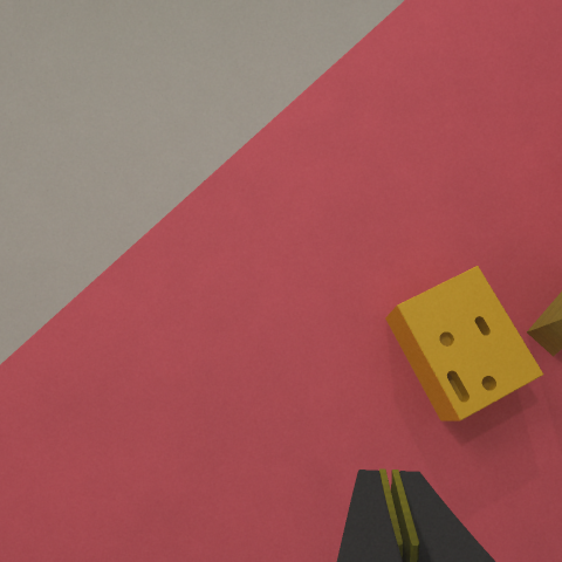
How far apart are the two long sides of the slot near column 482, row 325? 0.6 cm
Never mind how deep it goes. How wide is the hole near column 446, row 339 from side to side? 0.8 cm
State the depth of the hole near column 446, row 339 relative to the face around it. 0.6 cm
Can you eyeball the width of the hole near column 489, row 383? 0.8 cm
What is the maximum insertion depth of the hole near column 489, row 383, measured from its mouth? 0.9 cm
